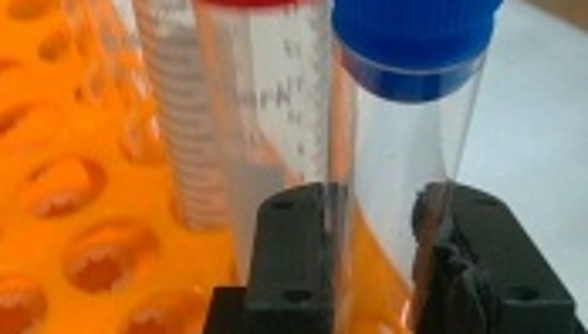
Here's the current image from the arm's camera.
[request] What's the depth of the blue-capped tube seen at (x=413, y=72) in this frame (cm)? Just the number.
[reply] 5
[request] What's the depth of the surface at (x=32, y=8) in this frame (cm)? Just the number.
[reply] 20
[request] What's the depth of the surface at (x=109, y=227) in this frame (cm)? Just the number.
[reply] 14
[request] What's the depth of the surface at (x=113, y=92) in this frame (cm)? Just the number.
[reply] 16
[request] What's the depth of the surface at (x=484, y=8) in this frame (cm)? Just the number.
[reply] 5
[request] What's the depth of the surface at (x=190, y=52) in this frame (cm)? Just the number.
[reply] 11
